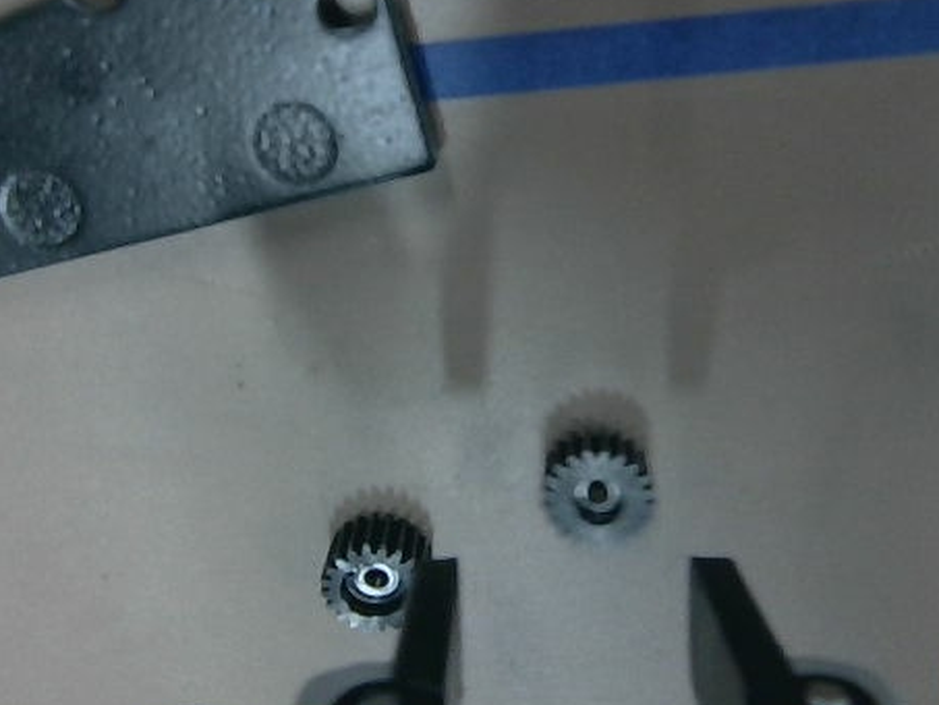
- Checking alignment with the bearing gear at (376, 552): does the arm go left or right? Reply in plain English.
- Confirmed: left.
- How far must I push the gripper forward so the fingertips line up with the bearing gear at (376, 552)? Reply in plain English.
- I'd say 3.1 cm.
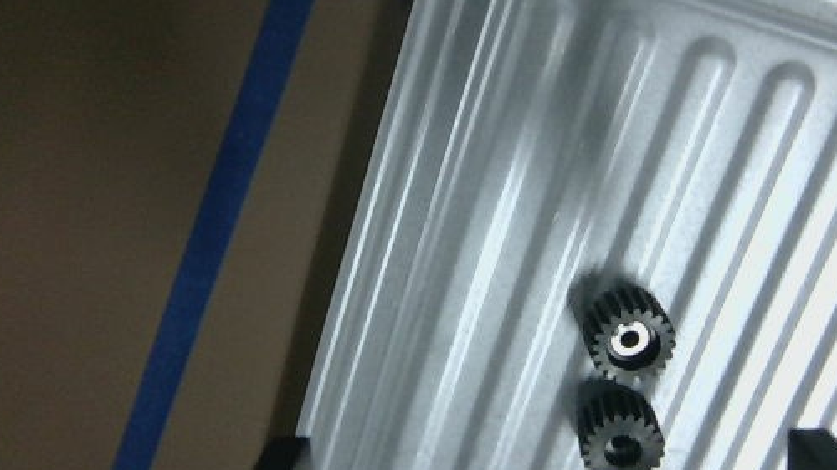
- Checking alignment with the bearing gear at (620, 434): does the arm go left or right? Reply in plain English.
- Confirmed: right.
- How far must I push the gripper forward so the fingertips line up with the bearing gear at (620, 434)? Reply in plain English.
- I'd say 3.7 cm.
